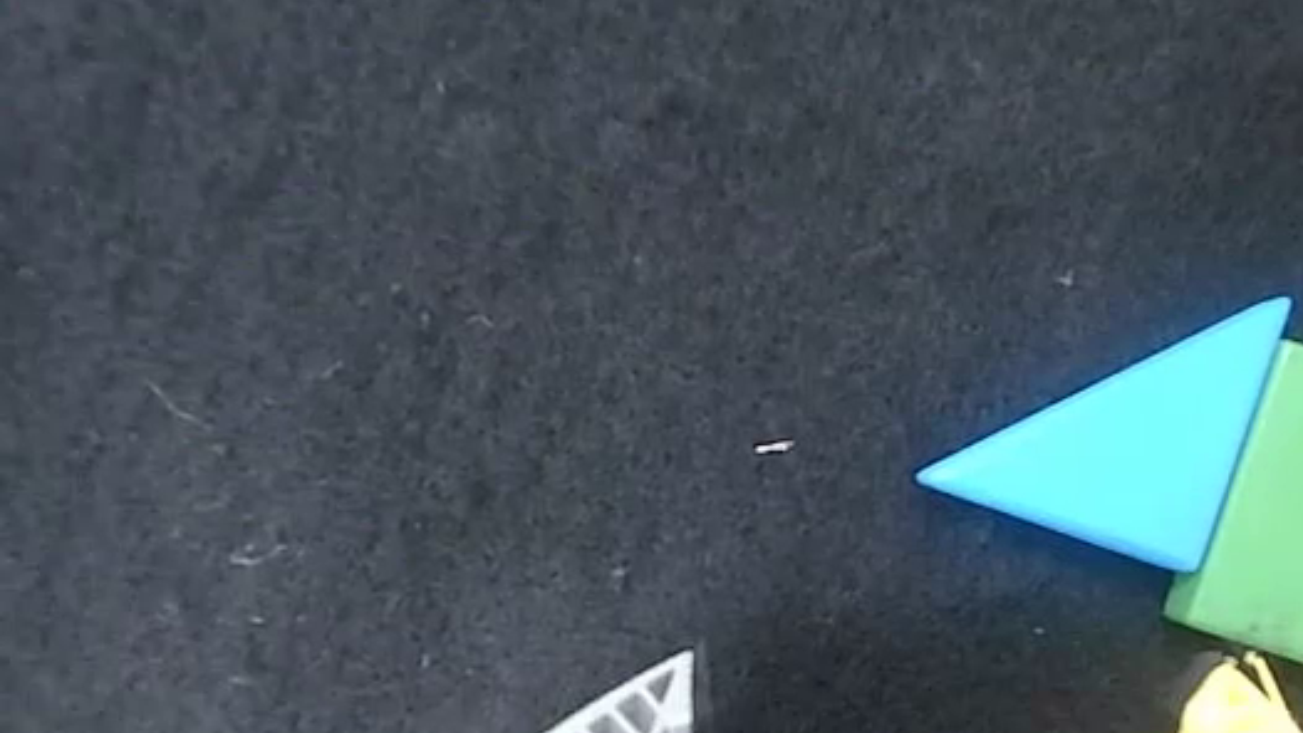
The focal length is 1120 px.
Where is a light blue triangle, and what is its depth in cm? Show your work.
Pixel: (1128, 446)
Edge pixels: (1099, 383), (1191, 569)
Apparent size = √((1191 − 1099)² + (569 − 383)²) = 208 px
Real size ≈ 2.4 cm
Depth = focal length × real size ÷ apparent size = 1120 × 2.4 ÷ 208 = 12.9 cm
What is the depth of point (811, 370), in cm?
13.4
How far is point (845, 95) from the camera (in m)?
0.13
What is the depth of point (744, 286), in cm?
13.3
